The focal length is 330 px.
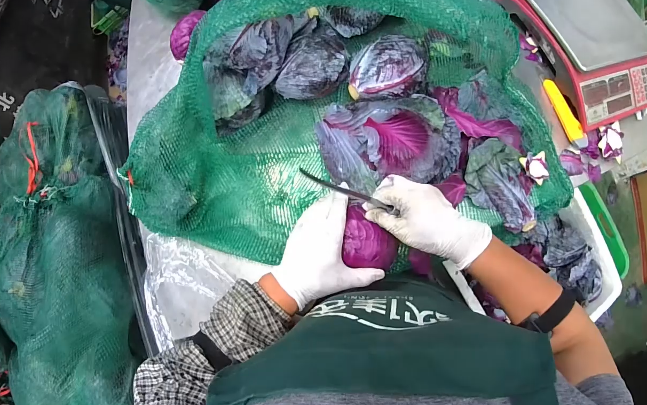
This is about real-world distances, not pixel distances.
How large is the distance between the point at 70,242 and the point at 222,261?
11.63 inches

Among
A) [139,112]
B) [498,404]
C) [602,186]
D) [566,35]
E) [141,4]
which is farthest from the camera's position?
[602,186]

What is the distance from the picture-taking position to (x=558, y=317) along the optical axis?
0.26 meters

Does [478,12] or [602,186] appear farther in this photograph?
[602,186]

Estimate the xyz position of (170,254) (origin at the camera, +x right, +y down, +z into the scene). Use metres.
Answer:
(-0.280, 0.093, 0.544)

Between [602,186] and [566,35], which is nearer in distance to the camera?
[566,35]

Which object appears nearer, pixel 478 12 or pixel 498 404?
pixel 498 404

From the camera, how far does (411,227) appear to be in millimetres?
341

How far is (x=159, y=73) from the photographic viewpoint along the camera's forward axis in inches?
25.24

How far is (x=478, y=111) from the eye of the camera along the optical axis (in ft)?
1.60

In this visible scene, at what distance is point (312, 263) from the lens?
365 millimetres

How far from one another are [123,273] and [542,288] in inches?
26.48

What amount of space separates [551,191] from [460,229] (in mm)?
256

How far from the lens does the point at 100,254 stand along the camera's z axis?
0.50 meters

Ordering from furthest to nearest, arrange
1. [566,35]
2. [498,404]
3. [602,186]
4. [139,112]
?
[602,186] → [139,112] → [566,35] → [498,404]

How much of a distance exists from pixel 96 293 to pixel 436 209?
561mm

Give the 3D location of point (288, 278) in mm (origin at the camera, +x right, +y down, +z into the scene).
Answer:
(-41, 86, 368)

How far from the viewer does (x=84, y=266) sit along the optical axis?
468 millimetres

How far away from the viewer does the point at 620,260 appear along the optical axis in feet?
2.87

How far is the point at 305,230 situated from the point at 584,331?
0.34 metres

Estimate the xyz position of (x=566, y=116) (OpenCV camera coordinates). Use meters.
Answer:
(0.425, -0.157, 0.447)

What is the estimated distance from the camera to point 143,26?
69.8cm

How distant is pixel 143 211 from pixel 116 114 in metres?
0.56
